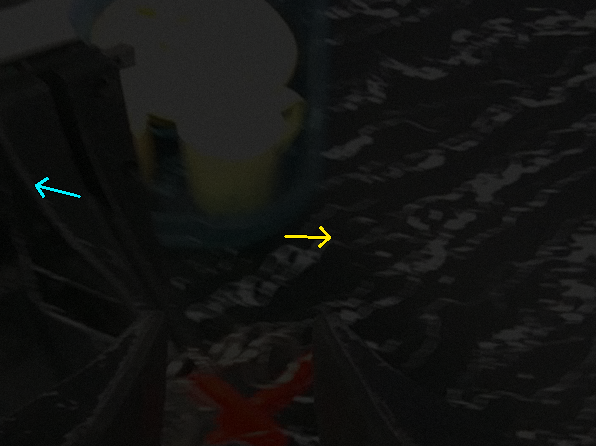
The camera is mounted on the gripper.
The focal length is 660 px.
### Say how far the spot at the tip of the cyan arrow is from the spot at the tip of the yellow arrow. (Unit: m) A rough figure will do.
About 0.41 m, straight-line.

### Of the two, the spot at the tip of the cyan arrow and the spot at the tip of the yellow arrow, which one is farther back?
It's the spot at the tip of the yellow arrow.

